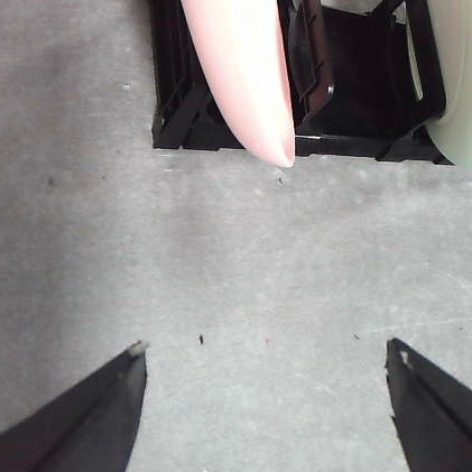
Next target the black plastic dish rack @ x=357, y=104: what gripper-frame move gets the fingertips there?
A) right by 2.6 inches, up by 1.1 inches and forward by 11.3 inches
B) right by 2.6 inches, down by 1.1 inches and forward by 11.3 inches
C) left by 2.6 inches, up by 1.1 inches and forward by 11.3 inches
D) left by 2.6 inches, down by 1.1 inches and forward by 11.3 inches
A
